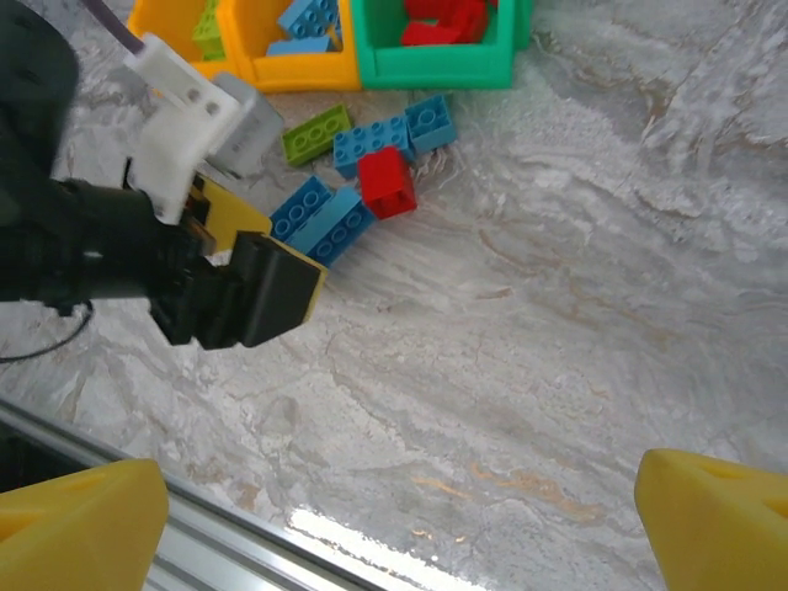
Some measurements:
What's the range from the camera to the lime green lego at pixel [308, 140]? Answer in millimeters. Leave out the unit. 416
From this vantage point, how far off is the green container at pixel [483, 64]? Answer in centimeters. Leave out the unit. 33.8
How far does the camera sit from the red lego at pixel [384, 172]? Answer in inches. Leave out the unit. 13.8
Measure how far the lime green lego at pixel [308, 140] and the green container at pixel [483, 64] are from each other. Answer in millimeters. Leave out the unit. 161
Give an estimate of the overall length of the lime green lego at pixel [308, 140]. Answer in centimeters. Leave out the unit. 6.4
